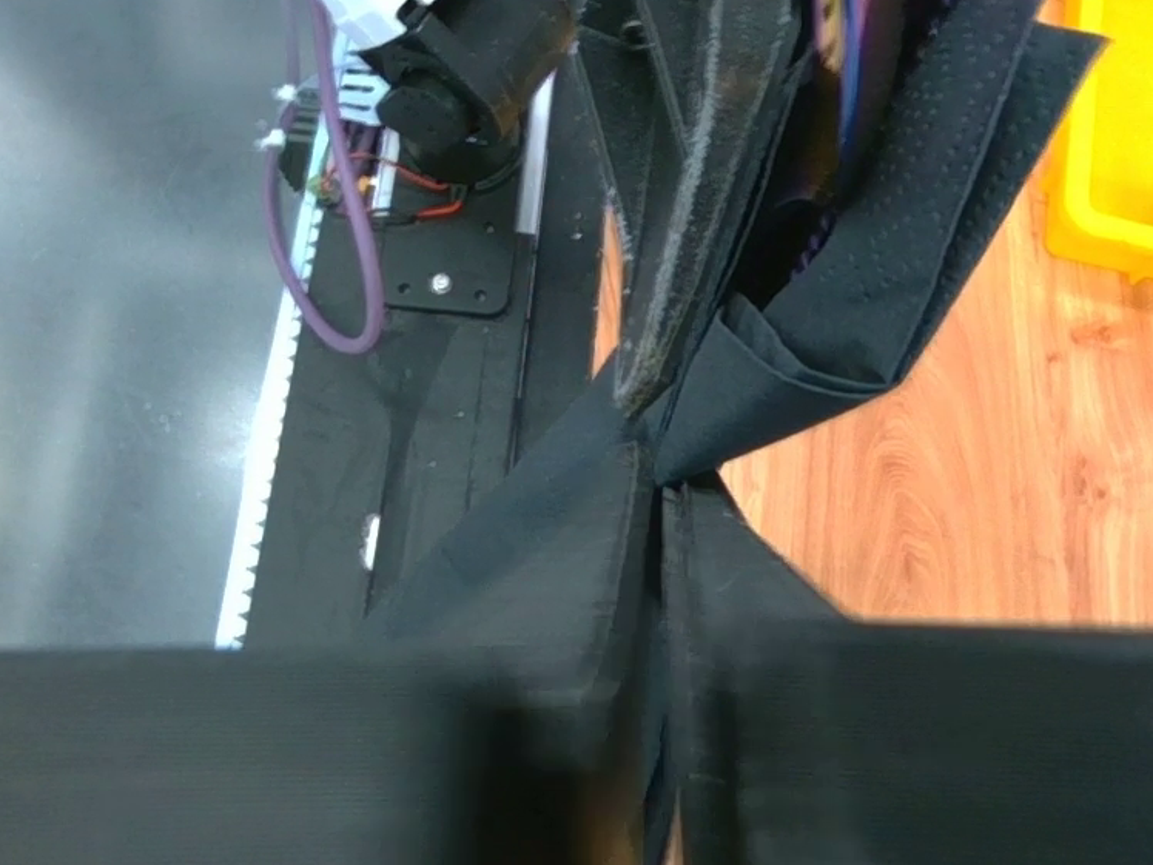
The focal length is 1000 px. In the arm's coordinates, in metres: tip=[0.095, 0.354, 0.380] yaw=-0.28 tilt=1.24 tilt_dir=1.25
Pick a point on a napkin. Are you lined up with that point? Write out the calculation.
Napkin: at (917, 210)
Where the gripper would land if lowered vertically: (649, 470)
Offset right in the picture ≈ 0.023 m
Offset up in the picture ≈ 0.017 m
Picture right, in the arm's axes = (cos(yaw), sin(yaw)) = (cos(-0.28), sin(-0.28)) = (0.961, -0.276)
Picture up, in the arm's axes = (-sin(yaw), cos(yaw)) = (0.276, 0.961)
Move = offset right · picture right + offset up · picture up = 0.023 · (0.961, -0.276) + 0.017 · (0.276, 0.961) = (0.027, 0.010) m
Goal = tip + move = (0.095, 0.354) + (0.027, 0.010) = (0.122, 0.364) m
Length of the move = √(0.027² + 0.010²) = 0.029 m
Lined up (within 0.02 m)? 0.029 ≥ 0.02, so no
